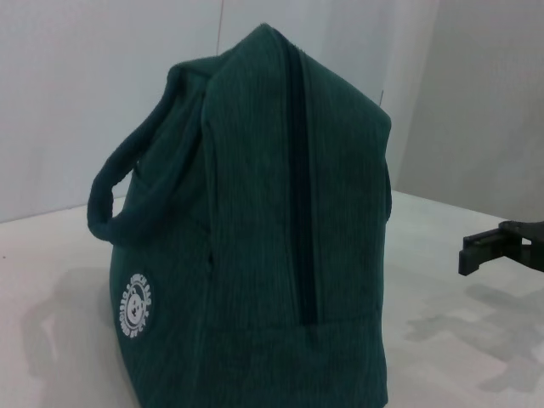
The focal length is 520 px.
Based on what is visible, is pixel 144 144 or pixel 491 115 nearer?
pixel 144 144

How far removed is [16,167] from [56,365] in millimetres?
247

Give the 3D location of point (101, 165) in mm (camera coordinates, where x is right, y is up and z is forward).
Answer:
(-186, 46, 585)

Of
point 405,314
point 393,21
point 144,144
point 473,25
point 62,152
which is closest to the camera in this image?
point 144,144

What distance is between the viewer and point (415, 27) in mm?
1383

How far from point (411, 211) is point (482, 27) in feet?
3.130

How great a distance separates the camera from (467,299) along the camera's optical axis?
505 mm

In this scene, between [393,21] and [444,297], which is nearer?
[444,297]

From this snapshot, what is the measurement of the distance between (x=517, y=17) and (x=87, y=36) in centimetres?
131.6

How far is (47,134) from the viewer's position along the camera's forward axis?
513 mm

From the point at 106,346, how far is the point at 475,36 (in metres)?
1.461

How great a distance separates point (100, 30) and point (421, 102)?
123.8 centimetres

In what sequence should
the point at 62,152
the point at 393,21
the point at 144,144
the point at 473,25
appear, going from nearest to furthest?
the point at 144,144, the point at 62,152, the point at 393,21, the point at 473,25

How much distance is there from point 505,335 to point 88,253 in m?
0.371

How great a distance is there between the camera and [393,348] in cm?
39.7

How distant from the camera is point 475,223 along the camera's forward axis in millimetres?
761

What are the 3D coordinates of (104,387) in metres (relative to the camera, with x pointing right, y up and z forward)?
(-0.095, -0.106, 0.306)

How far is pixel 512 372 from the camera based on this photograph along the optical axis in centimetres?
38.9

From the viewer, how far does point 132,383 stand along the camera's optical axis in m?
0.312

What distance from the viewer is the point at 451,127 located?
156.4 centimetres

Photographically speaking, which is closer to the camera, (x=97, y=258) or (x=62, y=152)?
(x=97, y=258)

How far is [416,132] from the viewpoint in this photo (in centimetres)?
160.9

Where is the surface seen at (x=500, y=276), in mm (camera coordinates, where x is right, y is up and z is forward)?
(257, -78, 577)
